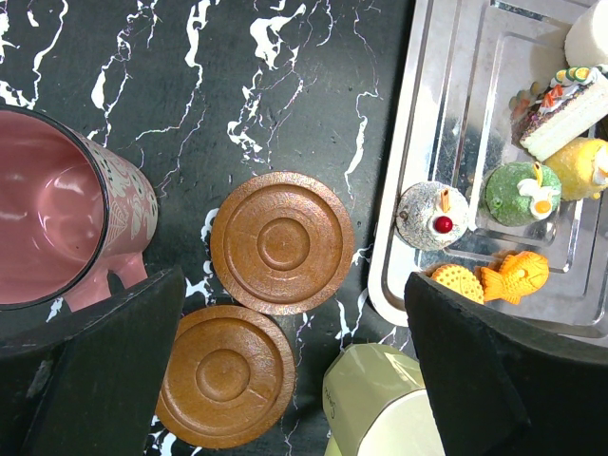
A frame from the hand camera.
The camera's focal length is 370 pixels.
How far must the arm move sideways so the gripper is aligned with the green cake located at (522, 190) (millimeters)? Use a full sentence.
The side-to-side move that centers the gripper on the green cake located at (522, 190) is 177 millimeters to the right.
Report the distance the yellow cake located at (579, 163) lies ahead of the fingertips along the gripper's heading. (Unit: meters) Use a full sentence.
Ignoring sideways offset, the yellow cake located at (579, 163) is ahead of the fingertips along the gripper's pointing direction by 0.158 meters.
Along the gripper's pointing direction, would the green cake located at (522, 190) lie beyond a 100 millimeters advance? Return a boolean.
true
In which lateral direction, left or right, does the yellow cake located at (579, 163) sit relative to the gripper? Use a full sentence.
With the gripper as reference, the yellow cake located at (579, 163) sits to the right.
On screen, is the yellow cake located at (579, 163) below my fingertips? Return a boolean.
False.
